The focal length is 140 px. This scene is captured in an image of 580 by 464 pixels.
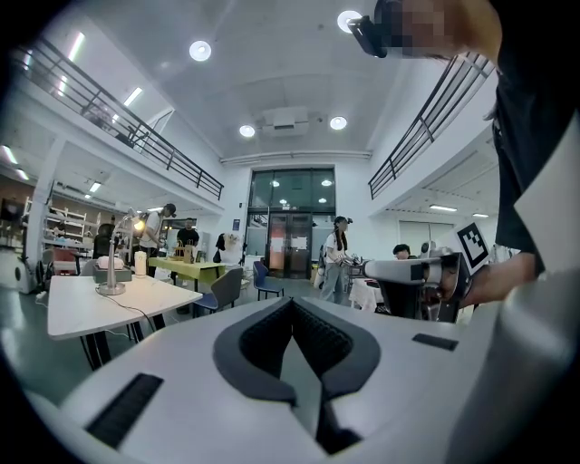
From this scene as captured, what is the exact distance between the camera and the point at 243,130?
3.849 metres

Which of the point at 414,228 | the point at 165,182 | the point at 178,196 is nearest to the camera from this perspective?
the point at 165,182

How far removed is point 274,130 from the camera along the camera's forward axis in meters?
4.205

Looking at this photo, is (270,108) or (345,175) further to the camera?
(345,175)

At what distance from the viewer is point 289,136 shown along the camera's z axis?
4.652 metres

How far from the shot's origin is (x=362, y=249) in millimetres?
4441

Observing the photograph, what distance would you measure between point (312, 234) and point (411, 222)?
398.0 cm

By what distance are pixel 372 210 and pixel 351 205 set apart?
2.661 feet

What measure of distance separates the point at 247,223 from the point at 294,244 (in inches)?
80.75

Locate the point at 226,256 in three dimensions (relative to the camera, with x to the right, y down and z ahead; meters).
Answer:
(-2.406, 0.961, 4.896)

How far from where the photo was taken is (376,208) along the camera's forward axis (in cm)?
401.2

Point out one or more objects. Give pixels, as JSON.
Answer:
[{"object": "desk", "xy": [72, 312]}]

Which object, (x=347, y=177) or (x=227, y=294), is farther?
(x=347, y=177)

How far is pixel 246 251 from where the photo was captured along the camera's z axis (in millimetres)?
5158

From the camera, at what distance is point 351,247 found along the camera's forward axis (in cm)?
450.8

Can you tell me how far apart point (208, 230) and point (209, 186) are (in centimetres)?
181.9

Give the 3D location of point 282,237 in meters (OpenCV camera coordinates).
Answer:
(-0.278, 0.237, 5.166)

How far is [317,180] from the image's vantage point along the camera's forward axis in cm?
539.7
